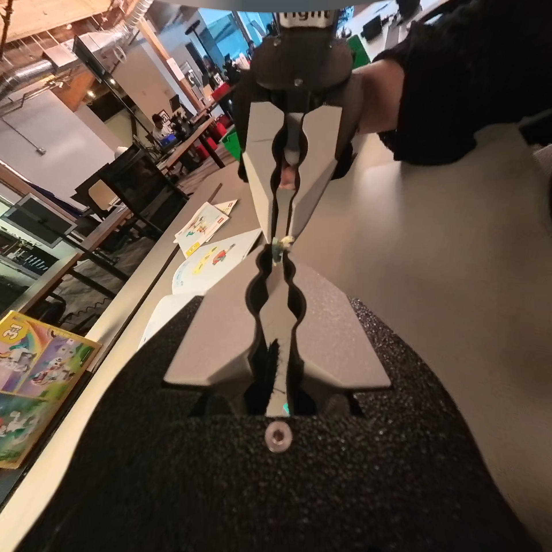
**Question:** Is the surface at (196, 350) nearer the camera than the surface at (509, 239), or is it the reverse?
**Answer:** The surface at (196, 350)

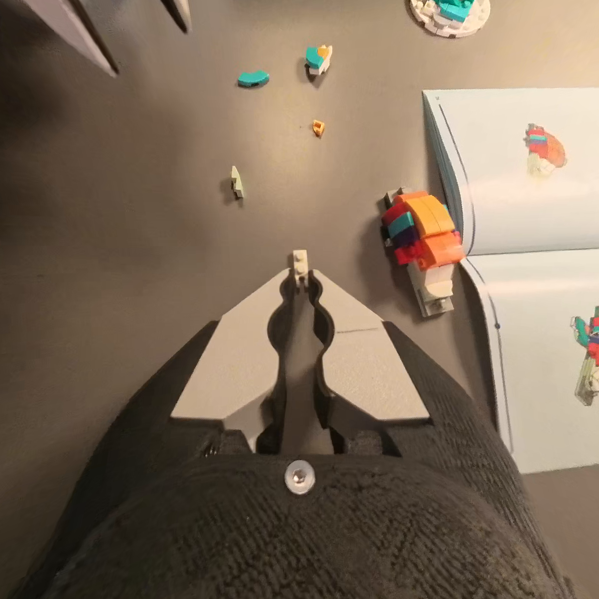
**Question:** Is the surface at (302, 192) nearer the camera than the surface at (389, 428), or is it the reverse?
**Answer:** The surface at (389, 428)

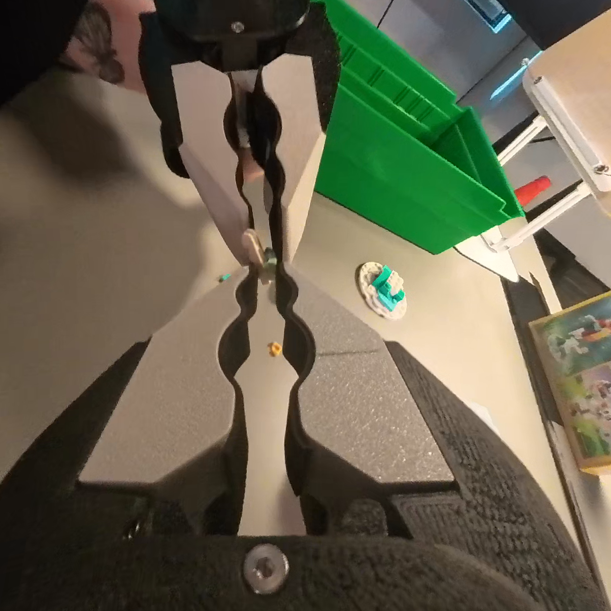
**Question:** Is the surface at (383, 408) nearer the camera than the surface at (103, 107), or is it the reverse?
**Answer:** The surface at (383, 408)

